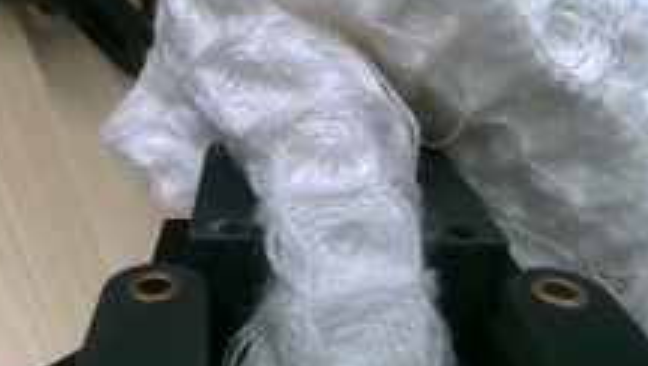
Relative to the camera, pixel (73,322) is deeper than the cloth seen at (400,121) by 9.8 cm.
Relative to the camera, pixel (109,94) is deeper than pixel (517,328) by 17.7 cm.
Relative to the camera, pixel (193,139) is deeper than pixel (334,304) by 2.7 cm.
